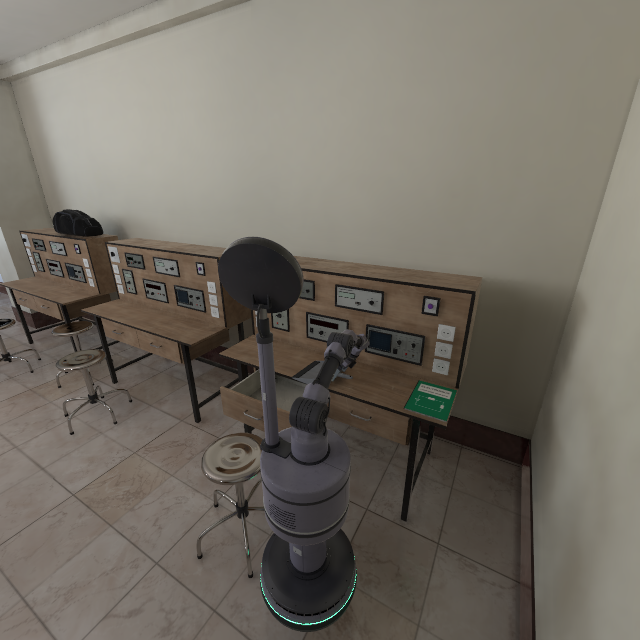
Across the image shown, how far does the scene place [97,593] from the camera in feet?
5.167

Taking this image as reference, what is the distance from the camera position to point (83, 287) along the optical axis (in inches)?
140.53

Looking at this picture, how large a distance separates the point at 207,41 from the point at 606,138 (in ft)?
8.619

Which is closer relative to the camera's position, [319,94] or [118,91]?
[319,94]

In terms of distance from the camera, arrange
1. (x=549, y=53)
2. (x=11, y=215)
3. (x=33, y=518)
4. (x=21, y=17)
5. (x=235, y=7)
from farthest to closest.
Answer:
(x=11, y=215)
(x=21, y=17)
(x=235, y=7)
(x=33, y=518)
(x=549, y=53)

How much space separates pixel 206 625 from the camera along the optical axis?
145.9 centimetres

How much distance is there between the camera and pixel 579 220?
171.0cm

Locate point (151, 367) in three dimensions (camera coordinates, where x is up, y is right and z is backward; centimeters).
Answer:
(-50.7, -179.9, -353.4)

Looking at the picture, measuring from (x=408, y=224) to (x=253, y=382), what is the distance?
1.420 m

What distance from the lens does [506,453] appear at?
231.2 centimetres

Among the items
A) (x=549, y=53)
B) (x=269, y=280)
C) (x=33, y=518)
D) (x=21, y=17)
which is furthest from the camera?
(x=21, y=17)

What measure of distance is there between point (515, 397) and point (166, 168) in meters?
3.424

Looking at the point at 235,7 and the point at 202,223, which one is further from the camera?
the point at 202,223

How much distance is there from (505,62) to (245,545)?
2720mm

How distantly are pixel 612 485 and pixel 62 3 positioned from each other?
4175 mm

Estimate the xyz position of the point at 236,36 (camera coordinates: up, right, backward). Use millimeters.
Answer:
(1975, -582, -2305)

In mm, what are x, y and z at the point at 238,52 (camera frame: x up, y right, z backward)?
(1889, -575, -2337)

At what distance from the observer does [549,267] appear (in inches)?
72.49

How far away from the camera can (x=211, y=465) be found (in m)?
1.593

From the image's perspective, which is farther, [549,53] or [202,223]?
[202,223]

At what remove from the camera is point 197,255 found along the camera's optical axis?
98.36 inches

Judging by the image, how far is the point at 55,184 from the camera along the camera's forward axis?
4.099m

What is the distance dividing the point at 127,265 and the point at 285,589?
279.5cm
